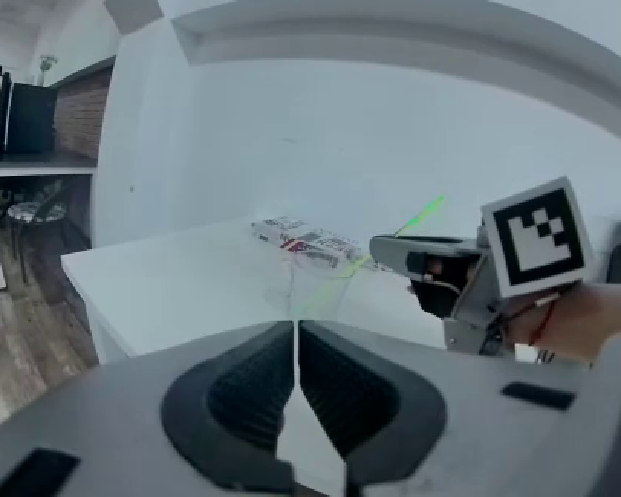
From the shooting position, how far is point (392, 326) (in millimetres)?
381

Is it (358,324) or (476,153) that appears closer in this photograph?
(358,324)

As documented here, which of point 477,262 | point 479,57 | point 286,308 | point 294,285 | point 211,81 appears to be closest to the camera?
point 477,262

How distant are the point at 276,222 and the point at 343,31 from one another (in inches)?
25.74

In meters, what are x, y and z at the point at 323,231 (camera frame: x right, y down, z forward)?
(0.040, -0.050, 0.696)

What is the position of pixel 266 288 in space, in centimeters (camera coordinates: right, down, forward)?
(-7.6, 7.1, 40.5)

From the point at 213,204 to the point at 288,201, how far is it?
33.7cm

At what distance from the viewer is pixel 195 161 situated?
0.85 metres

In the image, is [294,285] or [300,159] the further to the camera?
[300,159]

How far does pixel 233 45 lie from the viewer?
651mm

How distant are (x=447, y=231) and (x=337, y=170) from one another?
0.37 metres

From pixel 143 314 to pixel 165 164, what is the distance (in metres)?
0.85

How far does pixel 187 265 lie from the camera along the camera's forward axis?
40.2 centimetres

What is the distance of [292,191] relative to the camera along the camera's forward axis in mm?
740

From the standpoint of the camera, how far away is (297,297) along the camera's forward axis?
0.31 m

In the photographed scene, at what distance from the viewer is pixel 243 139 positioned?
29.43 inches

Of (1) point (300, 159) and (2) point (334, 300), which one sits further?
(1) point (300, 159)

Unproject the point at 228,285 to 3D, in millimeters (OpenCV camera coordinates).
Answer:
(-139, 66, 385)

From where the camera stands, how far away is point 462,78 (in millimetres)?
475

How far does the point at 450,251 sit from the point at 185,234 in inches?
21.58

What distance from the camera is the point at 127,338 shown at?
216mm

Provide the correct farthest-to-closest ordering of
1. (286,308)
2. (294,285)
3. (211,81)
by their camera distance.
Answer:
(211,81) > (286,308) > (294,285)

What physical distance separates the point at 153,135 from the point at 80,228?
1465mm
